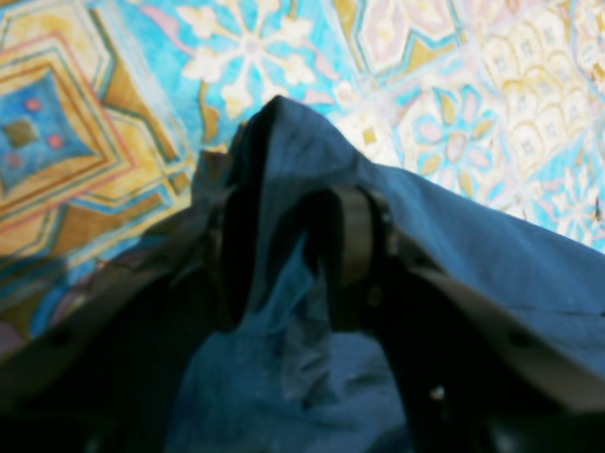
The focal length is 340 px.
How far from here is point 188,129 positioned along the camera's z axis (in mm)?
131

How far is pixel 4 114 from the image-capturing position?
0.108 m

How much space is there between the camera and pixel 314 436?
0.430 feet

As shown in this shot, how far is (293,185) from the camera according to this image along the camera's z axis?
123 mm

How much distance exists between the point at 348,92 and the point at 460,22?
9.1 centimetres

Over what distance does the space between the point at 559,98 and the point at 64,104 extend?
283 mm

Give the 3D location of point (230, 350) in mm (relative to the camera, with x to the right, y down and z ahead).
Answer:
(-26, 44, 121)

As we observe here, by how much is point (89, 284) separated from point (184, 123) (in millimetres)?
67

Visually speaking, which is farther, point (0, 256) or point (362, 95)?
point (362, 95)

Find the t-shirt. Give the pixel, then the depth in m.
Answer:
[487,251], 0.177 m

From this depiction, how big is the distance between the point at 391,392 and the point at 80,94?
0.164 m

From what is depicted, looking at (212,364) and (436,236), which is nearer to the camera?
(212,364)

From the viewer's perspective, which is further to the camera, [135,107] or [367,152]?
[367,152]

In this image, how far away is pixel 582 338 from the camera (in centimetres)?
21.1

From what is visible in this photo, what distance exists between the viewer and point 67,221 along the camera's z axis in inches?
4.49

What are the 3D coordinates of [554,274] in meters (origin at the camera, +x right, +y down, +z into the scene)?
(0.148, 0.028, 0.202)

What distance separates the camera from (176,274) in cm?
7.9

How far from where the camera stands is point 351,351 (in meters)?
0.137
